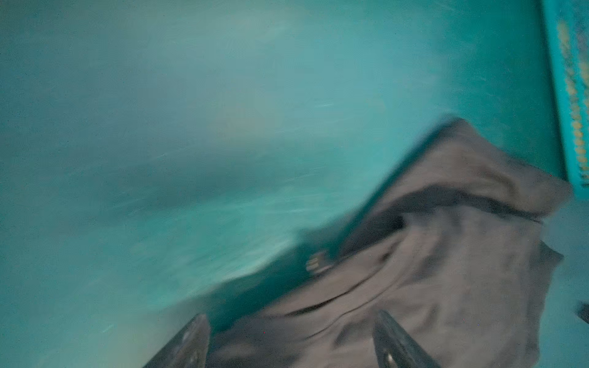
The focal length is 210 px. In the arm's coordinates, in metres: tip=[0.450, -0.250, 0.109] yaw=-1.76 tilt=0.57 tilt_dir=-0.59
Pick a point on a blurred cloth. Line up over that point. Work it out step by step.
Blurred cloth: at (430, 270)
Where the gripper would land: (264, 257)
Error right in the image ≈ 0.152 m
Error up in the image ≈ -0.015 m
Image right, in the arm's axes = (cos(yaw), sin(yaw)) = (cos(-1.76), sin(-1.76)) = (-0.188, -0.982)
Image up, in the arm's axes = (-sin(yaw), cos(yaw)) = (0.982, -0.188)
Move = error right · image right + error up · image up = 0.152 · (-0.188, -0.982) + (-0.015) · (0.982, -0.188) = (-0.043, -0.146) m
Target = tip + move = (0.450, -0.250) + (-0.043, -0.146) = (0.407, -0.396) m
Distance to move = √((-0.043)² + (-0.146)²) = 0.152 m
Already lined up (within 0.02 m)? 0.152 ≥ 0.02, so no
